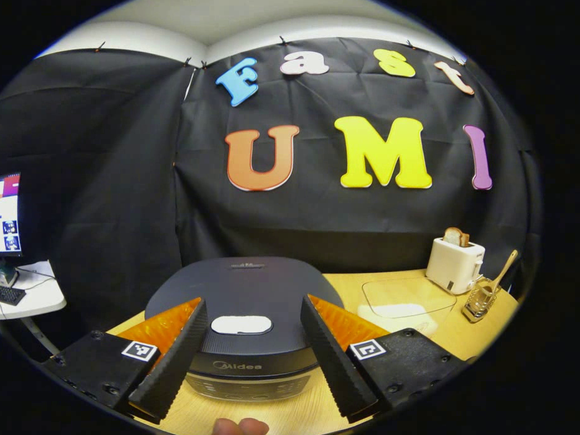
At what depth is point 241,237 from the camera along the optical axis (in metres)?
0.71

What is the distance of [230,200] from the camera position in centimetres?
70.0

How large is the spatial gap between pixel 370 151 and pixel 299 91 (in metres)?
0.41

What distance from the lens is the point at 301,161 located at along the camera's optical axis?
2.147ft

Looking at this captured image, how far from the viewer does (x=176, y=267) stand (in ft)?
2.68

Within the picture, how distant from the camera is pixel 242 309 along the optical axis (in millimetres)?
155

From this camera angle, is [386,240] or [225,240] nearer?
[386,240]

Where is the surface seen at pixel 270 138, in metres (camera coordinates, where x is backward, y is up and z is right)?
(-0.684, 0.339, -0.063)

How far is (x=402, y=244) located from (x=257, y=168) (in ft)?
1.98

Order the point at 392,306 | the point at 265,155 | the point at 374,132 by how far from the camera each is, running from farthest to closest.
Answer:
the point at 265,155 > the point at 374,132 > the point at 392,306

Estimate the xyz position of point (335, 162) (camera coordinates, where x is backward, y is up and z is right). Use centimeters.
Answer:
(-62.6, 20.7, 15.7)

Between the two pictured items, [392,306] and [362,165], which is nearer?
[392,306]

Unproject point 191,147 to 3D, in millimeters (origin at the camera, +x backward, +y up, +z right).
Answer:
(-760, 373, -440)

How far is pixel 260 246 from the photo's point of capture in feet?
2.30

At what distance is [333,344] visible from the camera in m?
0.08

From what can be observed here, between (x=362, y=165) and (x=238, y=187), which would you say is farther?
(x=238, y=187)

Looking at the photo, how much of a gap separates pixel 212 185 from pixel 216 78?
0.76 meters

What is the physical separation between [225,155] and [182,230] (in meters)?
0.44

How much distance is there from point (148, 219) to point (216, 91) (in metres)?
0.82

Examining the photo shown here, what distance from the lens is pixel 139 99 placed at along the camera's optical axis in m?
0.55

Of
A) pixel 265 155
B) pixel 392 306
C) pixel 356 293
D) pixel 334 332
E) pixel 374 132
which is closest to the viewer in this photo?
pixel 334 332

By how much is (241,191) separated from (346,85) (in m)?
0.64

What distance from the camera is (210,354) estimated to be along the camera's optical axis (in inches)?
3.74
